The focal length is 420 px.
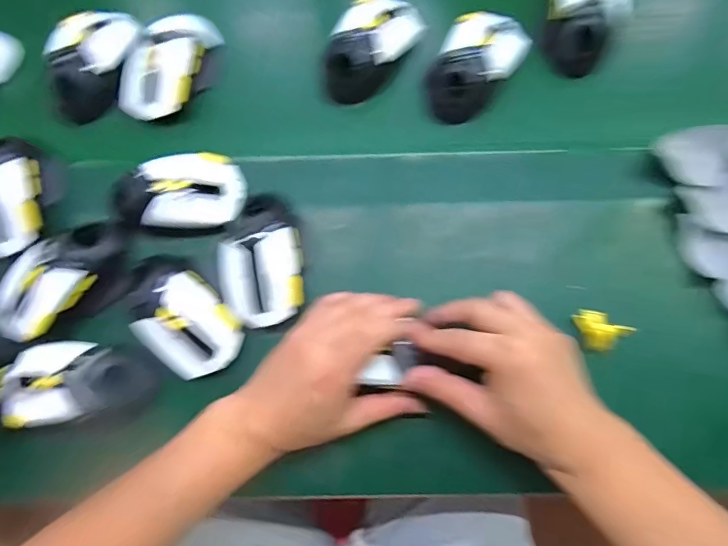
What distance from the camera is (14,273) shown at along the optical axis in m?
0.36

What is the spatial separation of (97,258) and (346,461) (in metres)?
0.27

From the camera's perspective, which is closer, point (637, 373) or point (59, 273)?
point (59, 273)

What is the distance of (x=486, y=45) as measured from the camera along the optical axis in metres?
0.41

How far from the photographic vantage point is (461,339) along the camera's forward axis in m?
0.30

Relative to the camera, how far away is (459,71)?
1.334ft

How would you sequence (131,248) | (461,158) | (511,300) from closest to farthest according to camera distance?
1. (511,300)
2. (131,248)
3. (461,158)

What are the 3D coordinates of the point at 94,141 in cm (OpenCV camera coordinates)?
(-27.3, -13.3, 43.3)

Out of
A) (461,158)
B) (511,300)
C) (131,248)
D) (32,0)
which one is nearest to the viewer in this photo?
(511,300)

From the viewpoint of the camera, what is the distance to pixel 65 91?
1.363 feet

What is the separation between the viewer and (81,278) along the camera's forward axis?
0.35 m

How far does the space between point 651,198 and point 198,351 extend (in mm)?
422

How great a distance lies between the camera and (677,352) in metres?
0.42

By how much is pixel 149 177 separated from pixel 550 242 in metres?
0.37

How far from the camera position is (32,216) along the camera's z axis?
37.0 cm

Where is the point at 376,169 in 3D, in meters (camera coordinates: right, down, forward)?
(0.012, -0.102, 0.421)

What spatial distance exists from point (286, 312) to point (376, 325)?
0.09 meters

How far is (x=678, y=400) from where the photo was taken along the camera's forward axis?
405 millimetres

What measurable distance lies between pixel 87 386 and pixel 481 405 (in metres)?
0.30

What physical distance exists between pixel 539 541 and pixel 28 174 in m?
0.98

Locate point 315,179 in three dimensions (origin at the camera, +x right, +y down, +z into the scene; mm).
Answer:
(-46, -89, 405)

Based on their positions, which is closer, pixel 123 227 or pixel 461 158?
pixel 123 227

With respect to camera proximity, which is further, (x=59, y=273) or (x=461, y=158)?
(x=461, y=158)
